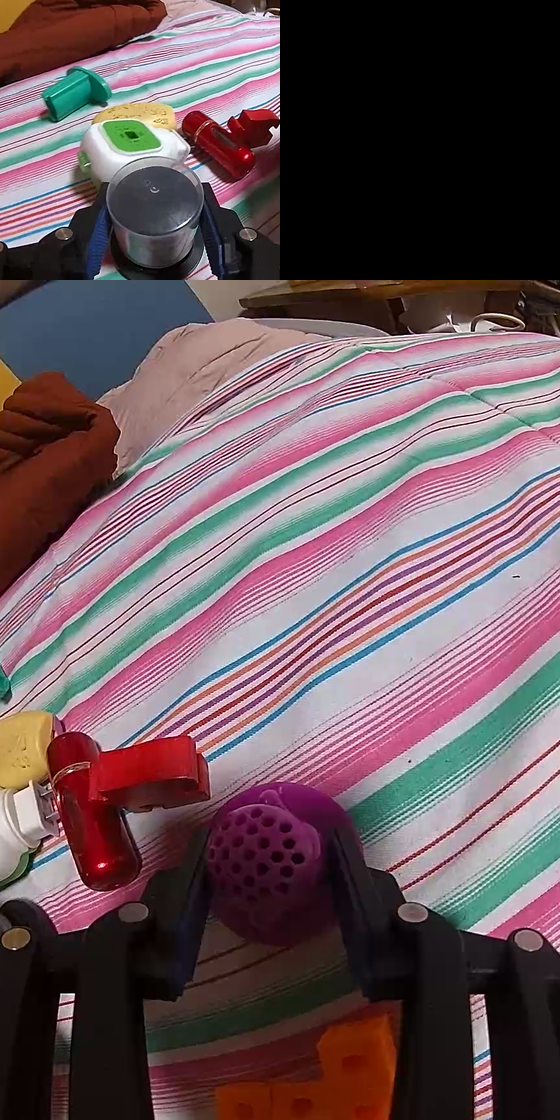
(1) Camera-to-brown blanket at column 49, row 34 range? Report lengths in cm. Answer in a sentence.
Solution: Along the camera's viewing axis, the brown blanket at column 49, row 34 is 31.8 cm out.
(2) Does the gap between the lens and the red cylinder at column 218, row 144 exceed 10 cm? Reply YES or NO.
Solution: YES
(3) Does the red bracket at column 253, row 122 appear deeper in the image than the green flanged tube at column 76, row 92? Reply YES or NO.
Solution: NO
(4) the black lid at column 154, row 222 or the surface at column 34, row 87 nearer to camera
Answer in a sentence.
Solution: Measured from the camera, the closer of the black lid at column 154, row 222 and the surface at column 34, row 87 is the black lid at column 154, row 222.
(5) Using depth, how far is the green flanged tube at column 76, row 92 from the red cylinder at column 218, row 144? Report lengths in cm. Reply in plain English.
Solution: Straight-line distance, the green flanged tube at column 76, row 92 to the red cylinder at column 218, row 144: 15.3 cm.
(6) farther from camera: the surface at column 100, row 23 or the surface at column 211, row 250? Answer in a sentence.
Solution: Between the surface at column 100, row 23 and the surface at column 211, row 250, the more distant from the lens is the surface at column 100, row 23.
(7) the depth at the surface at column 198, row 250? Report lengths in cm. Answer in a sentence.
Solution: The depth at the surface at column 198, row 250 is 13.0 cm.
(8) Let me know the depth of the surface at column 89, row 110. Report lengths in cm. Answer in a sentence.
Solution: Judging by eye, the surface at column 89, row 110 is 25.4 cm from the camera.
